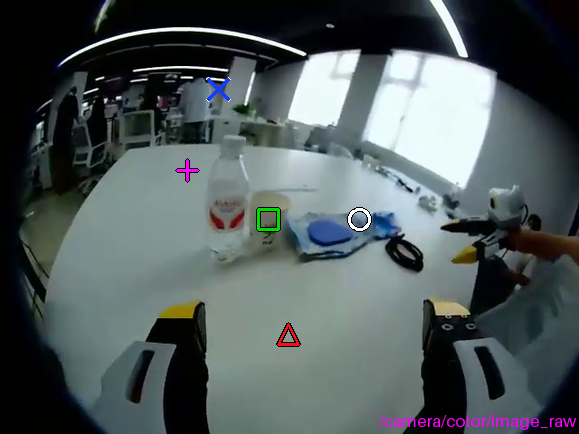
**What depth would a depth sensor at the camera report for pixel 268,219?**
approximately 0.277m

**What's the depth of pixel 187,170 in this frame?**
approximately 0.511m

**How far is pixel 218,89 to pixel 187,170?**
approximately 5.528m

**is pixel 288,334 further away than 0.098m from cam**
yes

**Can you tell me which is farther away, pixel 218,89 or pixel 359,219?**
pixel 218,89

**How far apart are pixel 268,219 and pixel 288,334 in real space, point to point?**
approximately 0.161m

